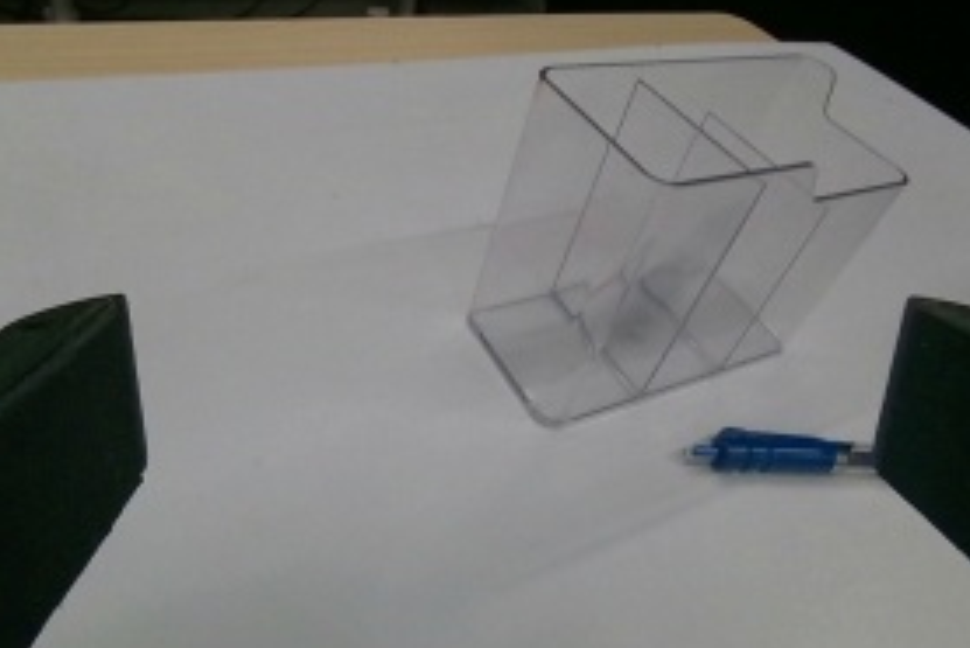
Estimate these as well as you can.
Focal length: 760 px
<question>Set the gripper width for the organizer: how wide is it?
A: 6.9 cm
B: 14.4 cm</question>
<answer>B: 14.4 cm</answer>
